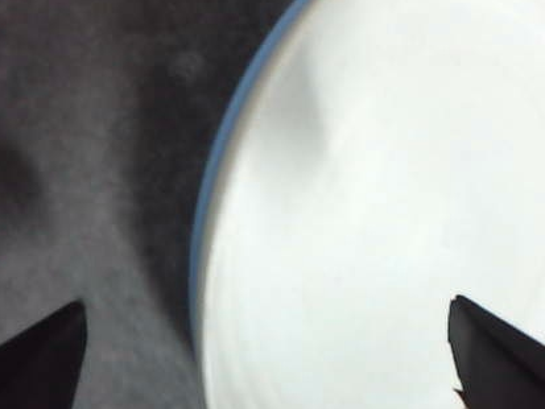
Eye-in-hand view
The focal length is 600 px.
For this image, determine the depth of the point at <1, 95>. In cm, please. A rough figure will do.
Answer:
14
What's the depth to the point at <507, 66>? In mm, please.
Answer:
193
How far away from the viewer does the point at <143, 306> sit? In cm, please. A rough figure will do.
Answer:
17
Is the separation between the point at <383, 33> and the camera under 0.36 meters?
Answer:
Yep.
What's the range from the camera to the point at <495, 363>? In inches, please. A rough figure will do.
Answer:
4
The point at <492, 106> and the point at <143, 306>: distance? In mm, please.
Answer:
126
